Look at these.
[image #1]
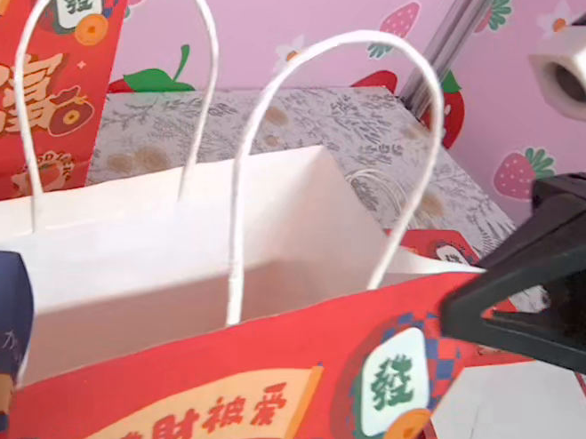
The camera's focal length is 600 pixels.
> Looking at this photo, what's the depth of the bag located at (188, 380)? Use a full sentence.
Along the camera's viewing axis, the bag located at (188, 380) is 7 inches out.
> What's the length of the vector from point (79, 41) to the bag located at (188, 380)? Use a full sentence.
In the real scene, point (79, 41) and the bag located at (188, 380) are separated by 12 inches, point to point.
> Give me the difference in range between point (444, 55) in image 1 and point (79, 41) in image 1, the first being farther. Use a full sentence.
Relative to the camera, point (444, 55) in image 1 is deeper than point (79, 41) in image 1 by 22 inches.
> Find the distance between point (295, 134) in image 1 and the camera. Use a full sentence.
The distance from the camera to point (295, 134) in image 1 comes out to 30 inches.
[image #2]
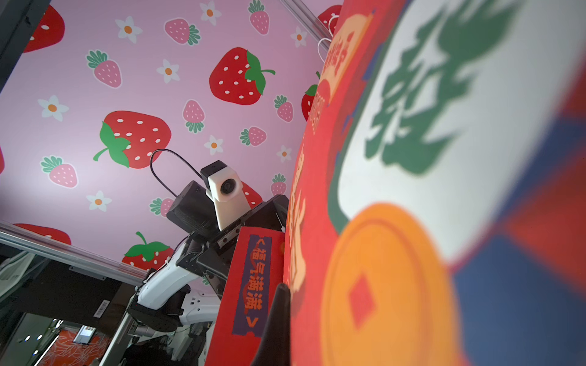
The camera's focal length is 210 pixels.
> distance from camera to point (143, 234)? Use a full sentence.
The distance from the camera to point (143, 234) is 28 inches.
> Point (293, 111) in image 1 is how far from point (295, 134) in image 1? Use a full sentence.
Taking depth into account, point (295, 134) in image 1 and point (293, 111) in image 1 are 2 inches apart.
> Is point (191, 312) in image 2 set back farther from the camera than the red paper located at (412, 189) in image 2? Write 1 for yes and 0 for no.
1
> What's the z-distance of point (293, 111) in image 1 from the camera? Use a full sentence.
The depth of point (293, 111) in image 1 is 32 inches.
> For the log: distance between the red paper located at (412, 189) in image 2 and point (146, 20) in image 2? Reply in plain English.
Straight-line distance, the red paper located at (412, 189) in image 2 to point (146, 20) in image 2: 33 inches.
